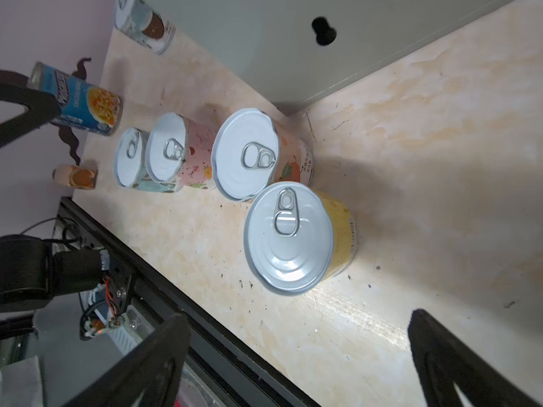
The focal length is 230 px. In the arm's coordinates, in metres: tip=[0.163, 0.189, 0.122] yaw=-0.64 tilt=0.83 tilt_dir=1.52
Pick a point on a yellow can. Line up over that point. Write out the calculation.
Yellow can: at (291, 239)
Going straight down, the gripper lands at: (365, 280)
Offset right in the image ≈ -0.034 m
Offset up in the image ≈ 0.032 m
Image right, in the arm's axes = (cos(yaw), sin(yaw)) = (cos(-0.64), sin(-0.64)) = (0.802, -0.597)
Image up, in the arm's axes = (-sin(yaw), cos(yaw)) = (0.597, 0.802)
Move = offset right × image right + offset up × image up = -0.034 × (0.802, -0.597) + 0.032 × (0.597, 0.802) = (-0.008, 0.046) m
Goal = tip + move = (0.163, 0.189) + (-0.008, 0.046) = (0.155, 0.235) m
Distance to move = √((-0.008)² + 0.046²) = 0.047 m
Lined up before moving (within 0.02 m)? 0.047 ≥ 0.02, so no
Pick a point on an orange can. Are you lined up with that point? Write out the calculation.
Orange can: at (245, 155)
Going straight down, the gripper lands at: (365, 280)
Offset right in the image ≈ -0.077 m
Offset up in the image ≈ 0.096 m
Image right, in the arm's axes = (cos(yaw), sin(yaw)) = (cos(-0.64), sin(-0.64)) = (0.802, -0.597)
Image up, in the arm's axes = (-sin(yaw), cos(yaw)) = (0.597, 0.802)
Move = offset right × image right + offset up × image up = -0.077 × (0.802, -0.597) + 0.096 × (0.597, 0.802) = (-0.004, 0.123) m
Goal = tip + move = (0.163, 0.189) + (-0.004, 0.123) = (0.159, 0.312) m
Distance to move = √((-0.004)² + 0.123²) = 0.123 m
Lined up (within 0.02 m)? 0.123 ≥ 0.02, so no
